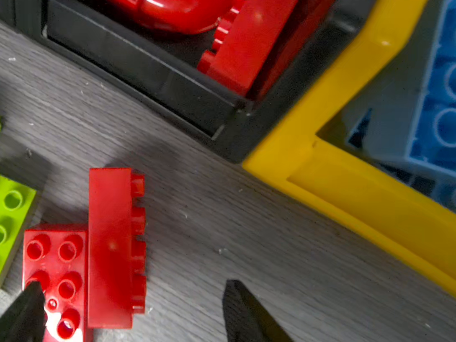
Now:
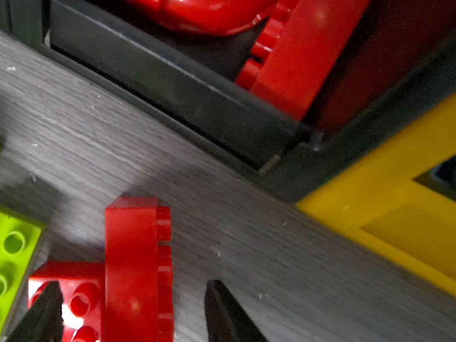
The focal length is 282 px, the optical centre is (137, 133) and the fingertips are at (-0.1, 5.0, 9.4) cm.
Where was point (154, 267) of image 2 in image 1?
[129, 216]
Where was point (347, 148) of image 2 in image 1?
[270, 112]
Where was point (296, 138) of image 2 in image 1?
[235, 107]
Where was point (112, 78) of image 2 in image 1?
[97, 63]
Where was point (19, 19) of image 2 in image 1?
[22, 15]
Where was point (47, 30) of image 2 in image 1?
[45, 24]
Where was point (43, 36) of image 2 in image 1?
[42, 29]
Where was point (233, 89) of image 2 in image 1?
[190, 71]
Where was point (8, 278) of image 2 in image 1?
[7, 229]
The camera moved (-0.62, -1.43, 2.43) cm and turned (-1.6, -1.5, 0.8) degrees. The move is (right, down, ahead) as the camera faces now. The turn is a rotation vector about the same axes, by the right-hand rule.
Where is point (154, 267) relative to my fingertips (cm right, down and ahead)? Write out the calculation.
In image 1: (129, 216)
Lens distortion: small
Corrected for the turn = (129, 216) rotated by (1.6, 1.5, -0.8) degrees = (138, 208)
Disparity in y = 208 - 267 = -59 px
Pixels from centre = 208 - 133 = 75 px
Depth = (focal length * move down - pixels from centre * move ahead) / disparity = (282 * (-1.43) - 75 * 2.43) / (-59) = (-403.26 - 182.25) / (-59) = -585.51 / (-59) = 9.9 cm
Right of the camera: about 0.6 cm
Down from the camera: about 4.4 cm
Offset = (right, down, depth) - fingertips = (0.6, 4.4, 9.9) - (-0.1, 5.0, 9.4) = (0.7, -0.6, 0.5) cm
Between the fingers? maybe
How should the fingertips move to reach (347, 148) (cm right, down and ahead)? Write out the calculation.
In image 1: (270, 112)
Lens distortion: small
Corrected for the turn = (270, 112) rotated by (1.6, 1.5, -0.8) degrees = (279, 102)
Disparity in x = 279 - 347 = -68 px
Pixels from centre = 279 - 137 = 142 px
Depth = (focal length * move right - pixels from centre * move ahead) / disparity = (282 * (-0.62) - 142 * 2.43) / (-68) = (-174.84 - 345.06) / (-68) = -519.9 / (-68) = 7.6 cm
Right of the camera = (x - centre x) * depth / focal length = (347 - 137) * 7.6 / 282 = 5.7 cm
Down from the camera = (y - centre y) * depth / focal length = (148 - 133) * 7.6 / 282 = 0.4 cm
Offset = (right, down, depth) - fingertips = (5.7, 0.4, 7.6) - (-0.1, 5.0, 9.4) = (5.8, -4.6, -1.8) cm
Between the fingers? no
